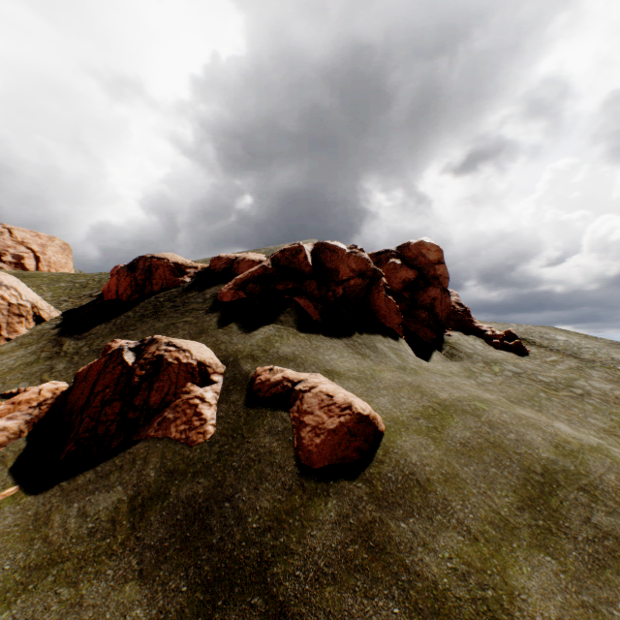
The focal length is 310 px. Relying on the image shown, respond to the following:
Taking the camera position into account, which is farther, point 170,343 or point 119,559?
point 170,343

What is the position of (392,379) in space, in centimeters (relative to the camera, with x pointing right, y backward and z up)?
(351, -1312, -293)

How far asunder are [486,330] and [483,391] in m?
13.4

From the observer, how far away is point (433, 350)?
2134cm

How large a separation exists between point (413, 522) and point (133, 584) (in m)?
6.29

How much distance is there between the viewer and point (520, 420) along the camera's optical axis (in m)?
12.1

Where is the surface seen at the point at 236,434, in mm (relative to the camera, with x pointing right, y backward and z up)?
(-2269, -9617, -3862)

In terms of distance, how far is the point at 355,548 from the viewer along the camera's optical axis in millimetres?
6656

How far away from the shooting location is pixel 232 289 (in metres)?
18.1

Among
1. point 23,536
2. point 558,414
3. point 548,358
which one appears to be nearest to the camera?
point 23,536

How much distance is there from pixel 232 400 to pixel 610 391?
23305 millimetres

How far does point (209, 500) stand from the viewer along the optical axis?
7.89 metres

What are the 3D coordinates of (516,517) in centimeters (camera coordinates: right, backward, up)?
(534, -801, -537)

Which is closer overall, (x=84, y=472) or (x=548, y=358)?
(x=84, y=472)

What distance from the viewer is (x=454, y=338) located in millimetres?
24516

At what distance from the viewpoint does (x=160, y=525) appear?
757 cm

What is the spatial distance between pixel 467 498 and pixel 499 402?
790cm

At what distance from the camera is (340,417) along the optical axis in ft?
29.9

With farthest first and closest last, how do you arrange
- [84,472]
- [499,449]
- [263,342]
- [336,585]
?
[263,342]
[499,449]
[84,472]
[336,585]

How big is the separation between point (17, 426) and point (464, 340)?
2662 centimetres

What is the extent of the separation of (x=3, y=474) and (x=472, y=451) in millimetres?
14382

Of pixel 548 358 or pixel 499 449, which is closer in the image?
pixel 499 449

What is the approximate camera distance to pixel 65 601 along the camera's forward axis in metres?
6.38
